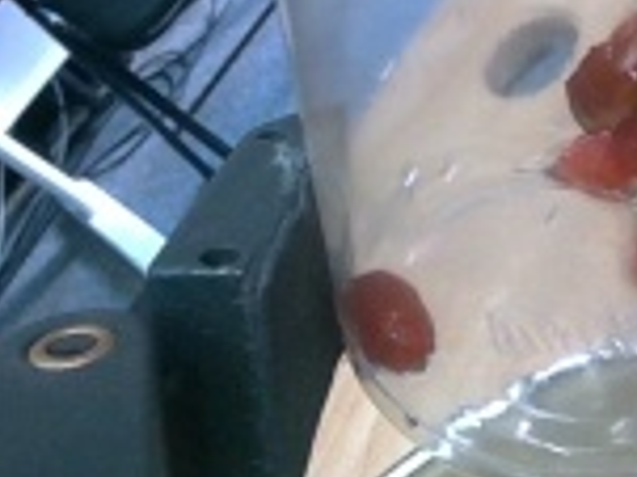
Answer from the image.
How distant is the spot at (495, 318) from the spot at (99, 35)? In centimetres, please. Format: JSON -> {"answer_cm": 119.8}
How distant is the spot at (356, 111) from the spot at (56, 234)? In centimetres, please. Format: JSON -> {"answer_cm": 192.5}
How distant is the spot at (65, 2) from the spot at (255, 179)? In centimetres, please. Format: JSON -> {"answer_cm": 131.2}
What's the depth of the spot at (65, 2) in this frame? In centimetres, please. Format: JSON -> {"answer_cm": 131.8}
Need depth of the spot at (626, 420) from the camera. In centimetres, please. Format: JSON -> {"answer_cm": 8.5}
